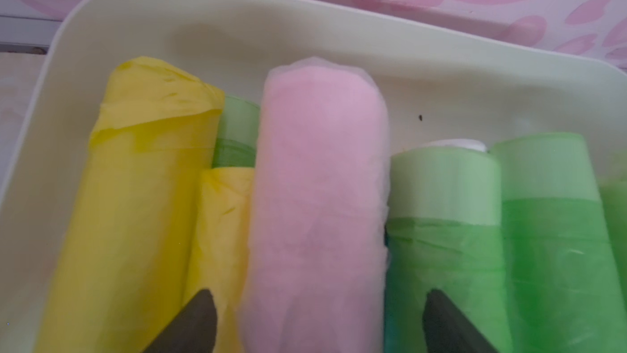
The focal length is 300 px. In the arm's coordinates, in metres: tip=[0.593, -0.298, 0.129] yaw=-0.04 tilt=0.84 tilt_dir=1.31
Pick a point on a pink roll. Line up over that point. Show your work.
Pink roll: at (315, 282)
Where the gripper would land: (319, 304)
Offset right in the picture ≈ -0.004 m
Offset up in the picture ≈ 0.007 m
Picture right, in the arm's axes = (cos(yaw), sin(yaw)) = (cos(-0.04), sin(-0.04)) = (0.999, -0.040)
Picture up, in the arm's axes = (-sin(yaw), cos(yaw)) = (0.040, 0.999)
Move = offset right × picture right + offset up × picture up = -0.004 × (0.999, -0.040) + 0.007 × (0.040, 0.999) = (-0.004, 0.007) m
New position = tip + move = (0.593, -0.298) + (-0.004, 0.007) = (0.589, -0.291) m
Length of the move = √((-0.004)² + 0.007²) = 0.008 m
Lined up before moving (within 0.02 m)? 0.008 < 0.02, so yes
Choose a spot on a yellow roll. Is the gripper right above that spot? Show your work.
Yellow roll: at (116, 293)
Where the gripper would land: (319, 304)
Offset right in the picture ≈ -0.067 m
Offset up in the picture ≈ 0.001 m
Picture right, in the arm's axes = (cos(yaw), sin(yaw)) = (cos(-0.04), sin(-0.04)) = (0.999, -0.040)
Picture up, in the arm's axes = (-sin(yaw), cos(yaw)) = (0.040, 0.999)
Move = offset right × picture right + offset up × picture up = -0.067 × (0.999, -0.040) + 0.001 × (0.040, 0.999) = (-0.067, 0.004) m
New position = tip + move = (0.593, -0.298) + (-0.067, 0.004) = (0.526, -0.294) m
Length of the move = √((-0.067)² + 0.004²) = 0.067 m
Lined up (within 0.02 m)? 0.067 ≥ 0.02, so no
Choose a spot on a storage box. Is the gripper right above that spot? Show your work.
Storage box: at (464, 86)
Where the gripper would land: (319, 304)
Offset right in the picture ≈ 0.131 m
Offset up in the picture ≈ 0.125 m
Picture right, in the arm's axes = (cos(yaw), sin(yaw)) = (cos(-0.04), sin(-0.04)) = (0.999, -0.040)
Picture up, in the arm's axes = (-sin(yaw), cos(yaw)) = (0.040, 0.999)
Move = offset right × picture right + offset up × picture up = 0.131 × (0.999, -0.040) + 0.125 × (0.040, 0.999) = (0.136, 0.120) m
New position = tip + move = (0.593, -0.298) + (0.136, 0.120) = (0.729, -0.178) m
Length of the move = √(0.136² + 0.120²) = 0.181 m
Lined up (within 0.02 m)? 0.181 ≥ 0.02, so no
